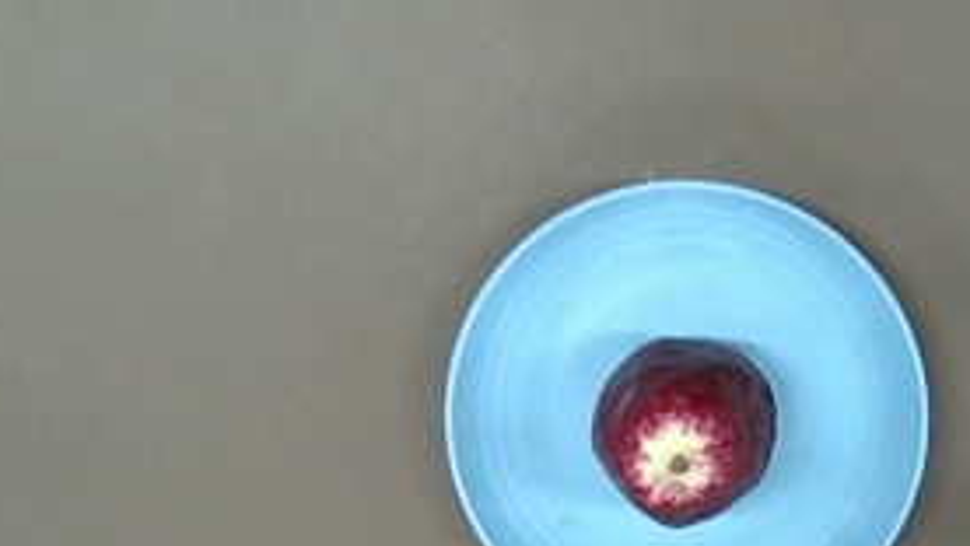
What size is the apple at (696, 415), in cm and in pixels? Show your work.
Physical size ≈ 7.5 cm
Edge pixels: (621, 491), (752, 360)
Size in the image = sqrt((752 - 621)^2 + (491 - 360)^2) = 185 px
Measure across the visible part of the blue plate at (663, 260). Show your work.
Physical size ≈ 19.9 cm
Edge pixels: (446, 418), (926, 418)
Size in the image = 926 - 446 = 480 px
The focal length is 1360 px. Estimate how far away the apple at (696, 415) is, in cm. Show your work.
Distance = focal length * physical size / size in the image = 1360 * 7.5 / 185 = 55.1 cm
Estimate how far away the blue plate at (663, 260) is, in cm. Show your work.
Distance = focal length * physical size / size in the image = 1360 * 19.9 / 480 = 56.4 cm
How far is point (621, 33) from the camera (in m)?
0.558
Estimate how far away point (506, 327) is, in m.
0.572
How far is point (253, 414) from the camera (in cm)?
59.9
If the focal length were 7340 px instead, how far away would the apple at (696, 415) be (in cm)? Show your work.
Distance = focal length * physical size / size in the image = 7340 * 7.5 / 185 = 297.6 cm
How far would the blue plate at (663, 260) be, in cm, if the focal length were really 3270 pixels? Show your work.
Distance = focal length * physical size / size in the image = 3270 * 19.9 / 480 = 135.6 cm
